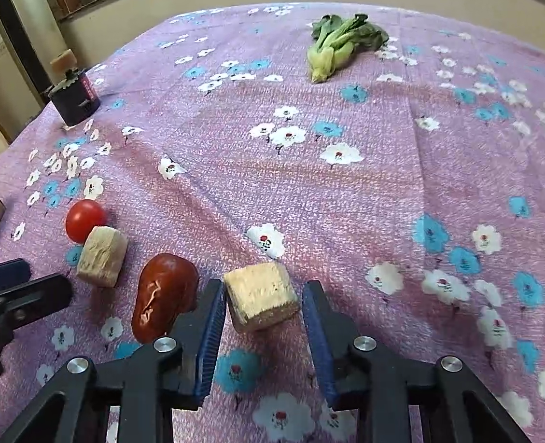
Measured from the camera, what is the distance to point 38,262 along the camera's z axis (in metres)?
0.180

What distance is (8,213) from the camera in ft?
0.739

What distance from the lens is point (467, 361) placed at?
103 mm

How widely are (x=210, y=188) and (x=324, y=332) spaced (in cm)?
13.0

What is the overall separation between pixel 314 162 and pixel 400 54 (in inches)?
8.37

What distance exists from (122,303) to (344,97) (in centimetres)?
22.7

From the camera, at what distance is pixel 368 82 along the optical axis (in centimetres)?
24.5

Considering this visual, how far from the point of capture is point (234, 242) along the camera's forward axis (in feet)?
0.515

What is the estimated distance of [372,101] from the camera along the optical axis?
0.225m

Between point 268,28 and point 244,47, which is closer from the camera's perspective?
point 244,47

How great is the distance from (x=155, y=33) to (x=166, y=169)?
47.1cm

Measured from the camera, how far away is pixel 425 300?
0.123 metres

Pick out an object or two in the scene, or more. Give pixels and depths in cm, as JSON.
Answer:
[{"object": "beige wedge", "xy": [260, 295], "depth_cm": 11.6}, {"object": "date", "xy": [164, 296], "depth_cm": 12.5}]

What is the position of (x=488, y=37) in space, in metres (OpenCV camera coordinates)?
(0.347, -0.286, 0.309)

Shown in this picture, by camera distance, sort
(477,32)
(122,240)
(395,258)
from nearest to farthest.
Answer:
(395,258), (122,240), (477,32)

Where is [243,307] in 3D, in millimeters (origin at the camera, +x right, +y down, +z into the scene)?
(-12, 34, 115)

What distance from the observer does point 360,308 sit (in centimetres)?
12.9

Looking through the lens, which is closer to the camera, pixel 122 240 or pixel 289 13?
pixel 122 240
